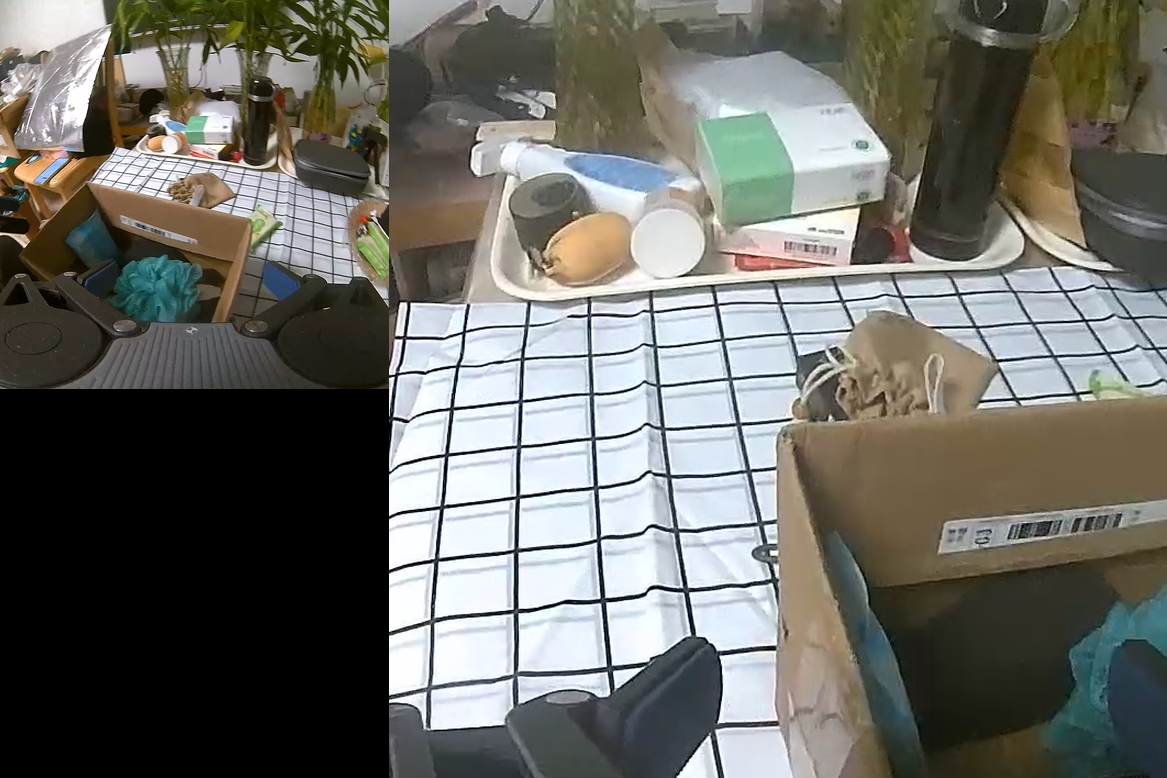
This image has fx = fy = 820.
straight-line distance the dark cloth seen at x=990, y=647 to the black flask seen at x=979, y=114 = 16.4 inches.
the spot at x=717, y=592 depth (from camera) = 16.1 inches.
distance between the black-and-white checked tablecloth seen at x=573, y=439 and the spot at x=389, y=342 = 23.0 inches.
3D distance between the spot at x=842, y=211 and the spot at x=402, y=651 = 17.4 inches.
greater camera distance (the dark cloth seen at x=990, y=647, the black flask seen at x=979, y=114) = The black flask.
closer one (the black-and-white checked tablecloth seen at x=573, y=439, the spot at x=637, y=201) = The black-and-white checked tablecloth seen at x=573, y=439.
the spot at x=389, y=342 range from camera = 36.9 inches.
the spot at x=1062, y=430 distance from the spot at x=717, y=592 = 8.0 inches.
